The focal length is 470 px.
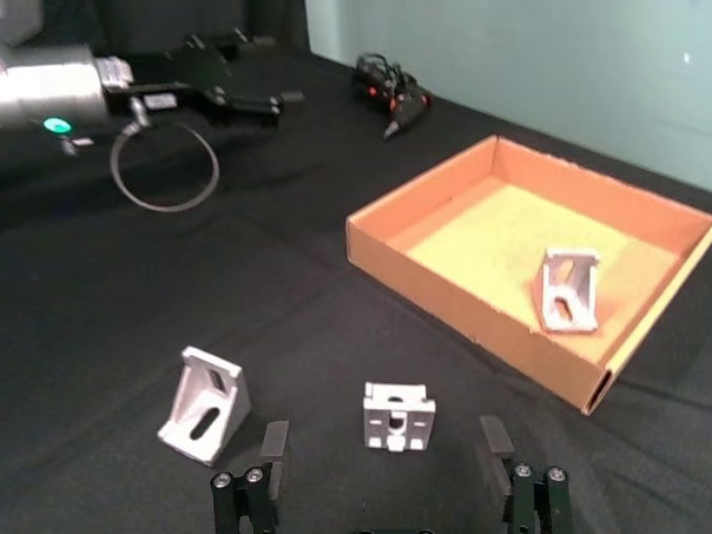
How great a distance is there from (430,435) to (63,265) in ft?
1.024

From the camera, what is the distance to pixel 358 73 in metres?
0.593

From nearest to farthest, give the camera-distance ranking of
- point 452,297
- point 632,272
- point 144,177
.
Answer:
point 452,297 → point 632,272 → point 144,177

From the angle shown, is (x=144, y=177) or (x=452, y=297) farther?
(x=144, y=177)

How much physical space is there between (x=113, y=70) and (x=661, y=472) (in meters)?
0.432

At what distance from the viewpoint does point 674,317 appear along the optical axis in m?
0.330

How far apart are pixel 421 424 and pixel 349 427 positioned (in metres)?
0.047

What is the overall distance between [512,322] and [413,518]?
0.121 metres

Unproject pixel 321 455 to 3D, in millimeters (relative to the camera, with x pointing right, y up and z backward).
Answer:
(-19, -102, -249)

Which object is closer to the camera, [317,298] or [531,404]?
[531,404]

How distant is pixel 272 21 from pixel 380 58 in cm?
44.7

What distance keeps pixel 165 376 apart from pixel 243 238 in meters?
0.143

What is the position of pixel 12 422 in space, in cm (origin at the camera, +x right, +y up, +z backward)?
(-20.0, -9.1, -26.3)

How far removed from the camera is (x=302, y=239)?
39.3 cm

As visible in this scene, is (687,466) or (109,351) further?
(109,351)

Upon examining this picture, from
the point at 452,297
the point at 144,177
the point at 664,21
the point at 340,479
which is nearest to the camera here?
the point at 340,479

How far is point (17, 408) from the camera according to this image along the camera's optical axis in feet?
0.888

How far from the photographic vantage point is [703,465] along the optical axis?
0.812 ft

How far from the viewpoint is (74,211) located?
42.3 centimetres

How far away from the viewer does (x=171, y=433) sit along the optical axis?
0.250 meters

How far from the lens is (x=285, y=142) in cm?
53.2

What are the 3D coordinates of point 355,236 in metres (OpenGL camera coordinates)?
(0.000, 0.023, -0.346)

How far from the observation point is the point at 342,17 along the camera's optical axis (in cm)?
109.4
